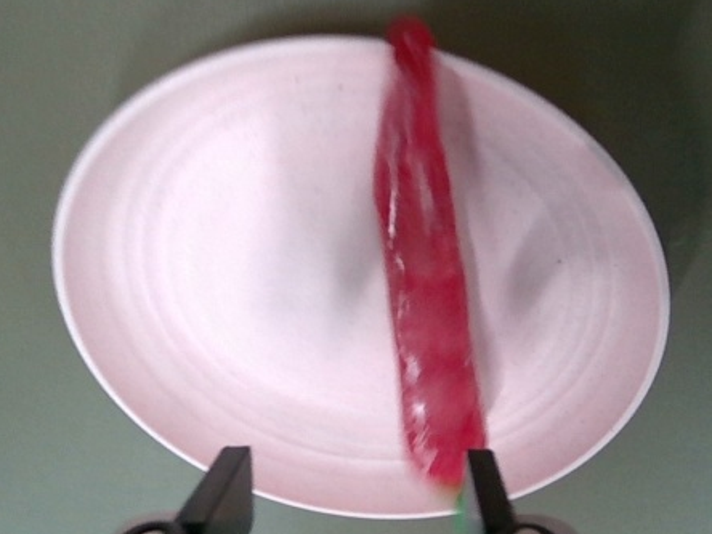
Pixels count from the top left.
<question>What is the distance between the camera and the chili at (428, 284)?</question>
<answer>191 mm</answer>
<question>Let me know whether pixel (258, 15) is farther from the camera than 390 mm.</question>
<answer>no</answer>
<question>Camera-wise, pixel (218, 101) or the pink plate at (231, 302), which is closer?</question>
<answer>pixel (218, 101)</answer>
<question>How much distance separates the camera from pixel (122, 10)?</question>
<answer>178 mm</answer>
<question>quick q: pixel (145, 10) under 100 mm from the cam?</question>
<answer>no</answer>
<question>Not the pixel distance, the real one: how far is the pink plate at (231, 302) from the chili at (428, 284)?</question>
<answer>79 mm</answer>
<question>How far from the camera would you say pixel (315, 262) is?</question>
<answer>214 mm</answer>
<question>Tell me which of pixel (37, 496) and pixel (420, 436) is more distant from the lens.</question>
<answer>pixel (37, 496)</answer>
